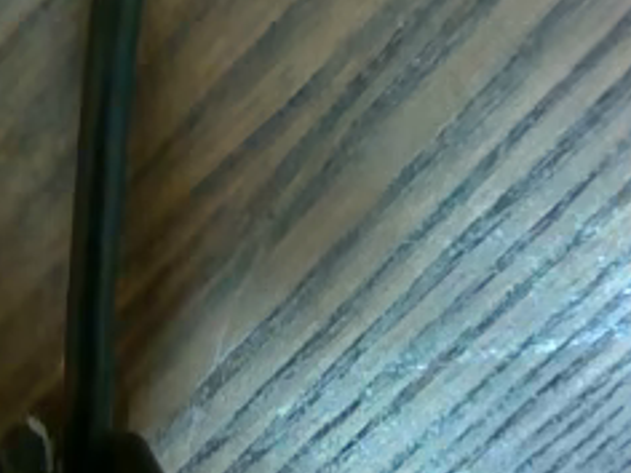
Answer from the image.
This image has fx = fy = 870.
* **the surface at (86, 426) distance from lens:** 94 mm.
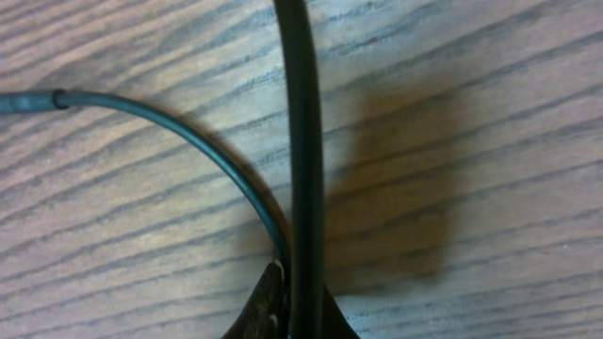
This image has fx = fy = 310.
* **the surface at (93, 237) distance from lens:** 108 mm.
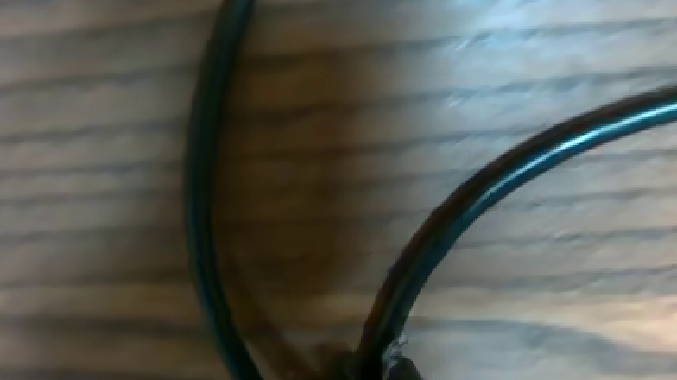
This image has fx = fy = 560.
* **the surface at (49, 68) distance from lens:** 88 mm.
